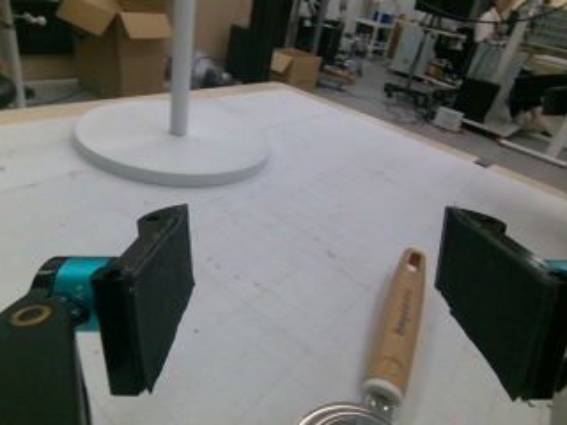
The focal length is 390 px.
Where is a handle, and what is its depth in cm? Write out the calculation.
Position in the image: (392, 358)
Edge pixels: (380, 321), (416, 330)
Size in pixels = √((416 - 380)² + (330 - 321)²) = 37 px
True size ≈ 2.1 cm
Depth = focal length × true size / size in pixels = 390 × 2.1 / 37 = 22.1 cm
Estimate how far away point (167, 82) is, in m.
2.416
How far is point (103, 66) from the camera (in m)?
2.165
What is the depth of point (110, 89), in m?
2.195
